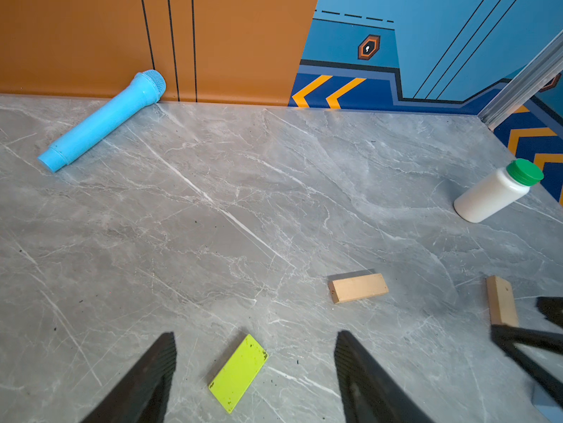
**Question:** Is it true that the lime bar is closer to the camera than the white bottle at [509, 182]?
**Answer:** yes

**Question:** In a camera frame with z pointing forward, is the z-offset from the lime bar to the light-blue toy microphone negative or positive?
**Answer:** positive

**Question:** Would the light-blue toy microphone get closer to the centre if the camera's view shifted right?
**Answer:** no

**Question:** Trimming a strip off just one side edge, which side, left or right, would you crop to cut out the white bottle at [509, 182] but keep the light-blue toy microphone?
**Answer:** right

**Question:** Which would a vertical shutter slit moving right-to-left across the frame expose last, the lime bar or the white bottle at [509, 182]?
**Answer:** the lime bar

